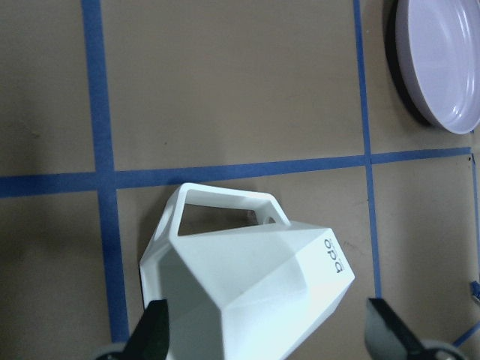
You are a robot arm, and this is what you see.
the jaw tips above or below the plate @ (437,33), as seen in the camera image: below
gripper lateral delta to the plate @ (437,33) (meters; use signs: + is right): +0.218
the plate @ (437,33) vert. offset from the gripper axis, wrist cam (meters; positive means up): +0.205
